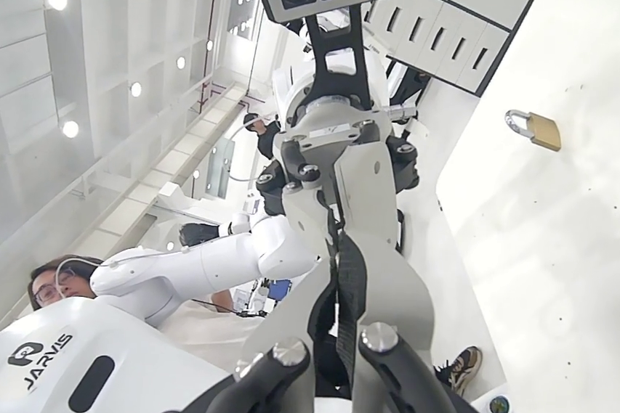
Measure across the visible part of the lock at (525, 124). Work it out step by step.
True size ≈ 6.4 cm
Opposite edges: (504, 117), (560, 138)
Apparent size = √((560 - 504)² + (138 - 117)²) = 60 px
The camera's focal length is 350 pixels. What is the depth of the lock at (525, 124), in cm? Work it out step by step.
Distance = focal length · true size / apparent size = 350 · 6.4 / 60 = 37.3 cm
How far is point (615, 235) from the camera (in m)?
0.28
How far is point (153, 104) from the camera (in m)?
5.57
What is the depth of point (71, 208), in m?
4.65
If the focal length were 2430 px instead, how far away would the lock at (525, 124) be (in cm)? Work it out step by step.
Distance = focal length · true size / apparent size = 2430 · 6.4 / 60 = 259.2 cm
